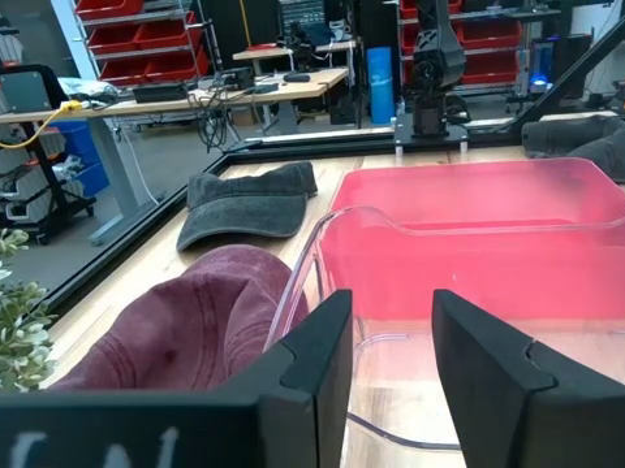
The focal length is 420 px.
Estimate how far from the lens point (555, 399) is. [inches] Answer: 2.0 in
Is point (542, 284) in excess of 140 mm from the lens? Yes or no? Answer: yes
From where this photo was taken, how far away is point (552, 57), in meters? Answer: 3.273 m
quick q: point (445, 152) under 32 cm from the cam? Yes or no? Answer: no
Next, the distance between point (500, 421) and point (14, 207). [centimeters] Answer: 314.8 cm
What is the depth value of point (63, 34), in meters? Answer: 3.757 m
